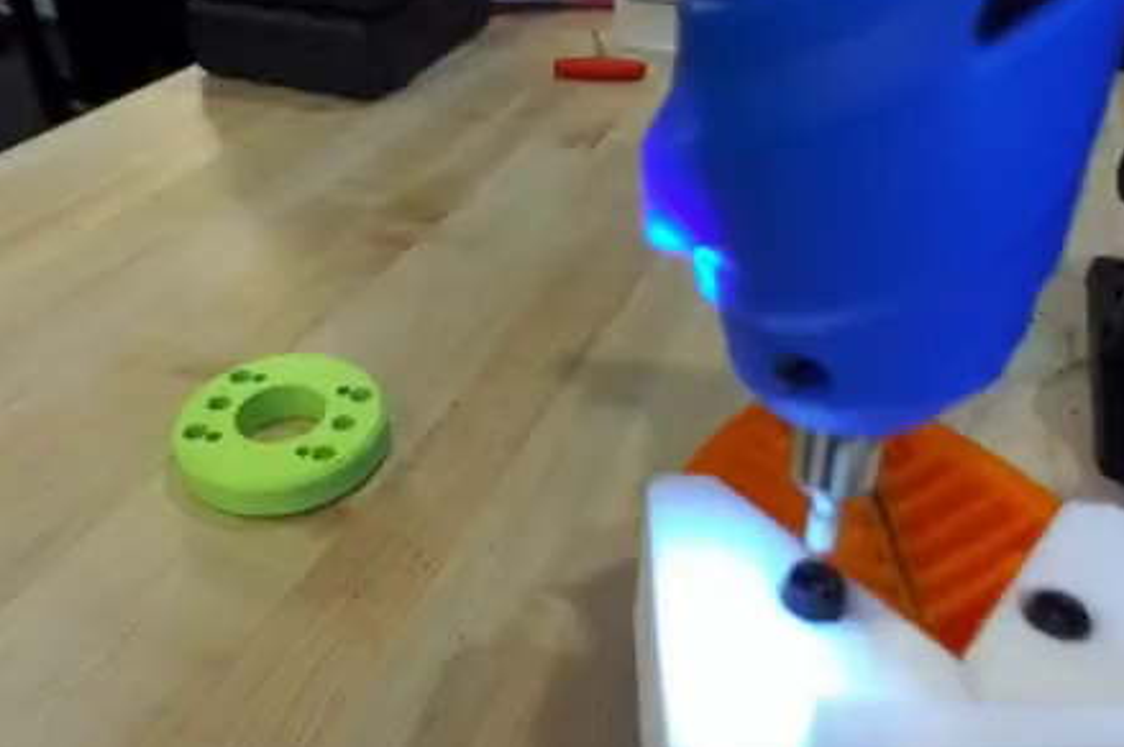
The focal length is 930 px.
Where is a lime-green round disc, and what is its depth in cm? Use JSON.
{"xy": [285, 423], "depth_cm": 42.2}
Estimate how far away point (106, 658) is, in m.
0.33
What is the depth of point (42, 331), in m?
0.48
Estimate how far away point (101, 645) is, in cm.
33.0
